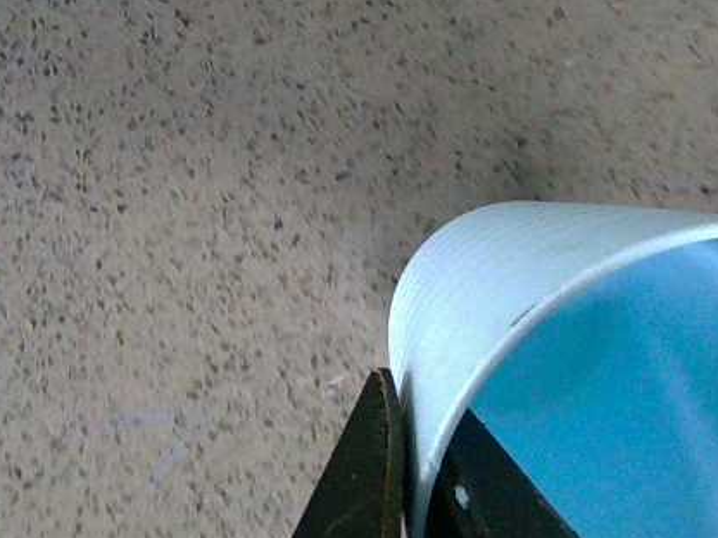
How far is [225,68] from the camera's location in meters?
0.182

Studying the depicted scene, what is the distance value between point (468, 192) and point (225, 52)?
7.6cm

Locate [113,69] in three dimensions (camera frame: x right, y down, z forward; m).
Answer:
(-0.065, -0.053, 0.179)

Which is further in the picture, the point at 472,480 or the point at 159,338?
the point at 159,338

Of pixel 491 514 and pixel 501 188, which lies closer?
pixel 491 514

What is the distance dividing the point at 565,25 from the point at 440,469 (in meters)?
0.151

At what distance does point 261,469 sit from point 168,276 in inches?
2.32

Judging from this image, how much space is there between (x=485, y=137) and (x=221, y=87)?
73mm

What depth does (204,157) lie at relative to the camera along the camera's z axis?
183 millimetres

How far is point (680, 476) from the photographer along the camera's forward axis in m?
0.133

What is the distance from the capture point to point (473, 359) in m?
0.075

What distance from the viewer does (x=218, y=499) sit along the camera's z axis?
0.623ft

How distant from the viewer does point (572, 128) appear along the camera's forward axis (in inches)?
7.58

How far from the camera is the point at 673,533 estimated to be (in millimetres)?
127

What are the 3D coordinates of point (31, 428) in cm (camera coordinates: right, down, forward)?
(-8.8, 4.3, 18.4)

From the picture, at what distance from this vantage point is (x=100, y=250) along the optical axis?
0.598ft

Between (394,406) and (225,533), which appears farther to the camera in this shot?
(225,533)

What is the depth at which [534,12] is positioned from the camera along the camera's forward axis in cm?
18.9

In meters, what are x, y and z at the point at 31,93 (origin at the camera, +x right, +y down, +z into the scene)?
(-0.086, -0.046, 0.177)

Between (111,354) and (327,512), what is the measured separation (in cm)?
13.0

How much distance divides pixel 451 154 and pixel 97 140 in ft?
0.313
